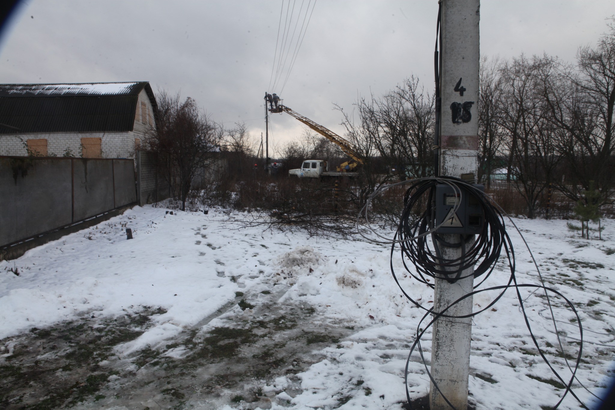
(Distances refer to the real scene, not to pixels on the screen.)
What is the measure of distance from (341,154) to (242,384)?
17.2 metres

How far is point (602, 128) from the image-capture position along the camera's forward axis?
532 inches

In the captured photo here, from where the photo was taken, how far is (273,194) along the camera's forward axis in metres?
13.6

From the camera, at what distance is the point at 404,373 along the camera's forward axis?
316cm

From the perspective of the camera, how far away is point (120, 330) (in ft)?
12.9

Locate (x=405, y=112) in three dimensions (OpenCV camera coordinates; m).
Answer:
(3.64, -3.41, 12.15)

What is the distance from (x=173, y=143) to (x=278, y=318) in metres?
11.7

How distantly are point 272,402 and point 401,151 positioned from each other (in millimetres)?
10829

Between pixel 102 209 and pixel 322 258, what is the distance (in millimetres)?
8290

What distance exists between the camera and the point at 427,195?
12992mm

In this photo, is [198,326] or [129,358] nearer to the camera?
[129,358]

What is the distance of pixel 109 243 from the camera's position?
808cm

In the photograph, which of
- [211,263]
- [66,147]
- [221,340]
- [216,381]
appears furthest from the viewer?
[66,147]

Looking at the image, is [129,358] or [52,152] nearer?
[129,358]

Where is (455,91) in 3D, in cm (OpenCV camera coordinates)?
(106, -82, 236)

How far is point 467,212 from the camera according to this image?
2.29m

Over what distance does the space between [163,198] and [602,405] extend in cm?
1758

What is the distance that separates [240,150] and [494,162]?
19882 millimetres

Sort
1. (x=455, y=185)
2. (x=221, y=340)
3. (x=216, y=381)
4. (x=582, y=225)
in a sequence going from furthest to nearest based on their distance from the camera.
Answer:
1. (x=582, y=225)
2. (x=221, y=340)
3. (x=216, y=381)
4. (x=455, y=185)

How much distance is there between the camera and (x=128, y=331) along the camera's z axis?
3918 millimetres

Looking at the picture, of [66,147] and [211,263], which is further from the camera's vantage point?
[66,147]

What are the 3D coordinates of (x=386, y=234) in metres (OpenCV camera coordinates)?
(2.46, 0.90, 10.20)

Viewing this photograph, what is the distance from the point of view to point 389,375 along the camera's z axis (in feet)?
10.00
